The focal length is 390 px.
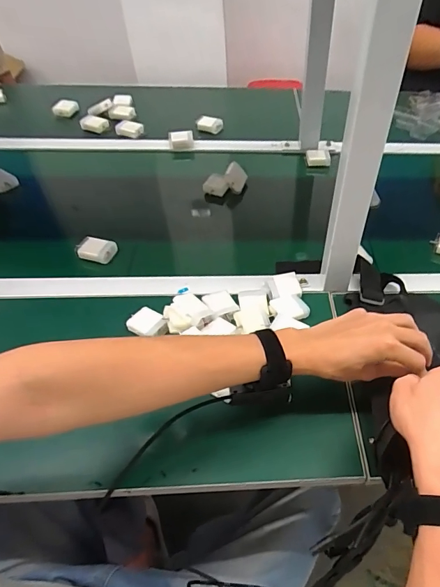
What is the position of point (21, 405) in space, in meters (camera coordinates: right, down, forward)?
(-0.149, 0.092, 0.317)

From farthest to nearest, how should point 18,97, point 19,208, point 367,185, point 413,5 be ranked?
point 18,97 > point 19,208 > point 367,185 > point 413,5

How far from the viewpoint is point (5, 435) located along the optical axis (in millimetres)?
323

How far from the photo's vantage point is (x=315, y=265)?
0.651 meters

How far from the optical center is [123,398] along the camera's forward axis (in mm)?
360

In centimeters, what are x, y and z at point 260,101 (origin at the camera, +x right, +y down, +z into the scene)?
(13.0, -50.5, 120.4)

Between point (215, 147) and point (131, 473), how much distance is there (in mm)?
757

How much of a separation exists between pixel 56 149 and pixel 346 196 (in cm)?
72.0

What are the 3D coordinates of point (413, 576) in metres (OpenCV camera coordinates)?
(0.135, 0.198, 0.225)

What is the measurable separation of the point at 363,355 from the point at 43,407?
30.1 cm

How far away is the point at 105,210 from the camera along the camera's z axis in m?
0.964

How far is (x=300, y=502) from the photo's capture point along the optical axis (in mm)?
587

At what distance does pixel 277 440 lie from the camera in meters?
0.442

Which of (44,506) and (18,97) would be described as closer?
(44,506)

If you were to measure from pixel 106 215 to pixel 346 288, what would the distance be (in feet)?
1.937

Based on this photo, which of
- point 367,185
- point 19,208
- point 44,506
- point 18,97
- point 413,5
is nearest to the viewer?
point 413,5

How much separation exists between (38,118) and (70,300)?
652 millimetres

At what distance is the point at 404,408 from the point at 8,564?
57.4cm

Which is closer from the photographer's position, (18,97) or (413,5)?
(413,5)

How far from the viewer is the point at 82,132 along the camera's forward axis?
3.396 feet

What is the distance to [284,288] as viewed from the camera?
0.596 meters

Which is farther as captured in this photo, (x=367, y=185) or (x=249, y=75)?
(x=249, y=75)

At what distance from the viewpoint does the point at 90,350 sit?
357 millimetres
